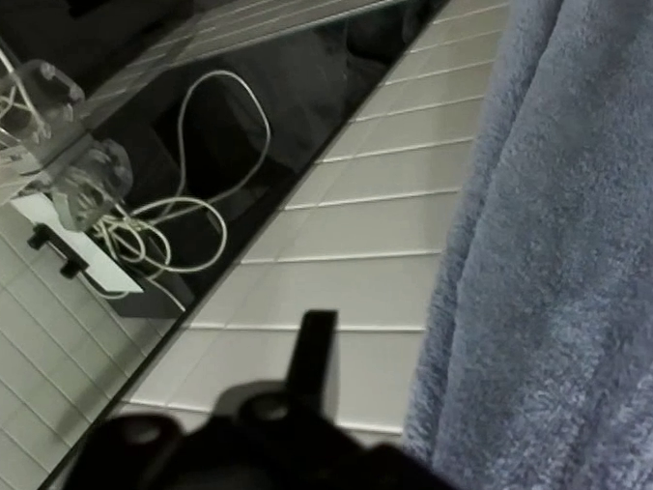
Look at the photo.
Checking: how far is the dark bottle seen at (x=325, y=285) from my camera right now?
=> I can't answer that: there isn't a dark bottle in the photo.
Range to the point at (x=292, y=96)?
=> around 179.2 cm
